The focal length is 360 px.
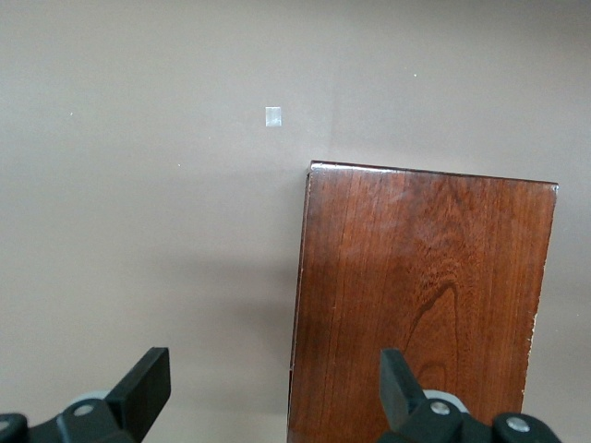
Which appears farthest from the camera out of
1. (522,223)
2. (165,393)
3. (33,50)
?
(33,50)

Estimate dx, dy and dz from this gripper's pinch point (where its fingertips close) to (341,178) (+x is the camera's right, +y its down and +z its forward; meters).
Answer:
(0.053, -0.110, 0.196)

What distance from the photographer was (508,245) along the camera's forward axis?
371 millimetres

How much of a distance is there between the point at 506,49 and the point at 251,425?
0.740 meters

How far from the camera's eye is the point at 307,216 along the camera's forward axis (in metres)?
0.365

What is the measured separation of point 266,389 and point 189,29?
59.0cm

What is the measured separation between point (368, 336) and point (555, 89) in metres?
0.499

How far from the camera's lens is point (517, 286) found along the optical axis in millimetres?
376

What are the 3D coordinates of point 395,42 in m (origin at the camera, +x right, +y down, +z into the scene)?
(0.149, -0.280, 0.544)

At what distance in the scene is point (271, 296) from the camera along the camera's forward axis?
0.586 meters

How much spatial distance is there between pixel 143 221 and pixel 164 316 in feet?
0.524

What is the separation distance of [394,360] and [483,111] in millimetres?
547

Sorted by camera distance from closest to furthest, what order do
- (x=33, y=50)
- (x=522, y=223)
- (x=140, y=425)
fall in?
1. (x=140, y=425)
2. (x=522, y=223)
3. (x=33, y=50)

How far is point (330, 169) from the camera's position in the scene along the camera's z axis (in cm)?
35.9

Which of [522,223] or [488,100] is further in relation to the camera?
[488,100]

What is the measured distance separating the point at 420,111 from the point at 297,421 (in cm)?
46.9

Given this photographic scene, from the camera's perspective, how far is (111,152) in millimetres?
556

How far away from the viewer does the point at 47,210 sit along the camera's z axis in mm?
566

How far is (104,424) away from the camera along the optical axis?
105 mm

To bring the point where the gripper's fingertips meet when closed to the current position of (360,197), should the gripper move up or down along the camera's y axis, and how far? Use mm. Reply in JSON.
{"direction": "up", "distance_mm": 91}

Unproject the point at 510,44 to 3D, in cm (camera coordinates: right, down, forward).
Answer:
(32.7, -27.9, 54.7)

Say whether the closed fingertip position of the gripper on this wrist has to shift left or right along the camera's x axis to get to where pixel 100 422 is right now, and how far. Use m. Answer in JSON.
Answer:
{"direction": "left", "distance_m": 0.048}

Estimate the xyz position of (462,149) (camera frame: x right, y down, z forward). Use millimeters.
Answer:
(261, -120, 567)

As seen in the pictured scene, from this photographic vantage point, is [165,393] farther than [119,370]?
No

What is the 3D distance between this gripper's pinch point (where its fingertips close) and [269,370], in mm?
474

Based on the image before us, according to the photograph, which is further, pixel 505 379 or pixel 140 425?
pixel 505 379

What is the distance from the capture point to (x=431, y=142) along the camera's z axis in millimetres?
565
